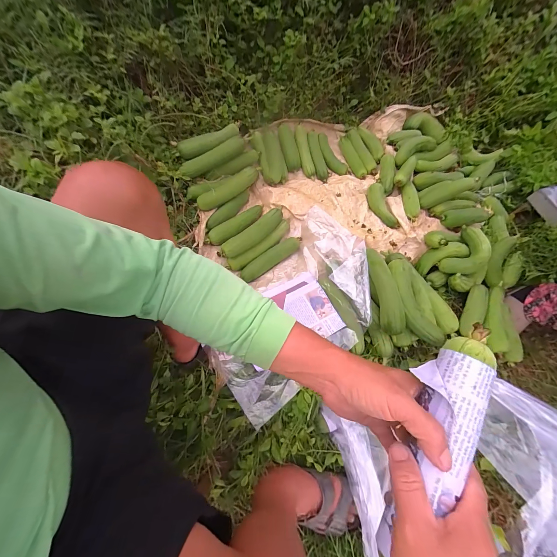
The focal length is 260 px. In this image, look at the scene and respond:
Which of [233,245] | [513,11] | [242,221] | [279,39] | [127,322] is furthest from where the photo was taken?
[513,11]

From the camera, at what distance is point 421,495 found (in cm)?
21.9

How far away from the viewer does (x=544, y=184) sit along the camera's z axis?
33.36 inches

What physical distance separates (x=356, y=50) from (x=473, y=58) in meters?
0.489

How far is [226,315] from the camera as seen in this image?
29.0 centimetres

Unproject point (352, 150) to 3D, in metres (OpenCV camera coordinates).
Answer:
(0.286, -0.499, 0.997)

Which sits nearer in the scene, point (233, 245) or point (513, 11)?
point (233, 245)

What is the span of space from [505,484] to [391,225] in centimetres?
73.4

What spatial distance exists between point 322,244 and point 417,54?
917mm

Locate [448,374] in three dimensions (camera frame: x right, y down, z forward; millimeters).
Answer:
(169, 95, 255)

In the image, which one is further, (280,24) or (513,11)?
(513,11)

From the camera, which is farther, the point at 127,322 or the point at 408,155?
the point at 408,155

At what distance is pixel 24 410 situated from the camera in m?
0.247

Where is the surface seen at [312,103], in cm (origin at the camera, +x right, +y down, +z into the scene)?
(13.6, -69.9, 102.3)

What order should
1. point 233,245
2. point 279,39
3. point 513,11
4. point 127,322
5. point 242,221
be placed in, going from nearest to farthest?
point 127,322 → point 233,245 → point 242,221 → point 279,39 → point 513,11

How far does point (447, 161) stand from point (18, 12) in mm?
1446

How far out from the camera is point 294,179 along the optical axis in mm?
1001

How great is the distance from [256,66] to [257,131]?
24.7 cm

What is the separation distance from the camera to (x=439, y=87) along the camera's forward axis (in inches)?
40.93

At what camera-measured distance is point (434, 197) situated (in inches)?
35.20

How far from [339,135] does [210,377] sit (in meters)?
1.057

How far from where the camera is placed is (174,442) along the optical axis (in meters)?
0.556

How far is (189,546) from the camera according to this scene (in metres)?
0.278
